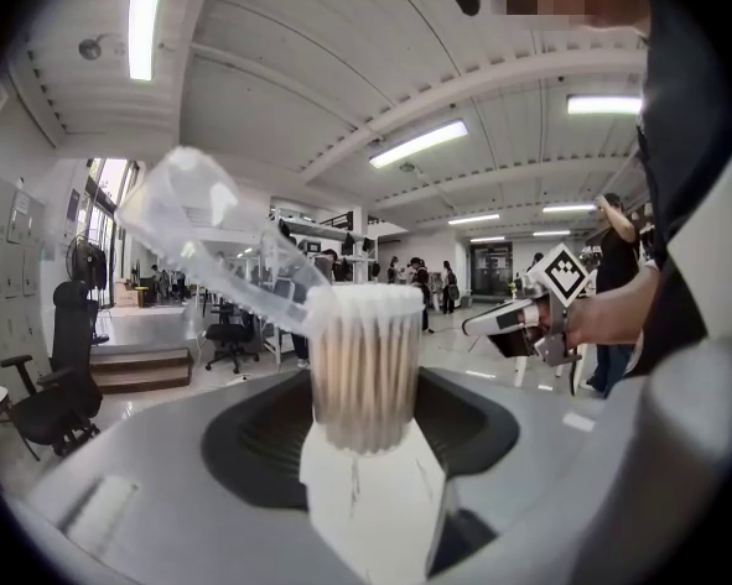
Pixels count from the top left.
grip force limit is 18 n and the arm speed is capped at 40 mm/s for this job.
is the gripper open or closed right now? it looks closed around the thing in front of it.
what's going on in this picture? a gripper's wide-angle camera shows a clear, open-lidded container of cotton swabs up close, with people, chairs and shelves in a bright workshop-like room behind it.
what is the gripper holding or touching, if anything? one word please container
I'd like the distance from the camera to the surface at (483,161). [feet] A rough figure will do. Digits only. 7
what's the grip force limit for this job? the grip force limit is 18 n.
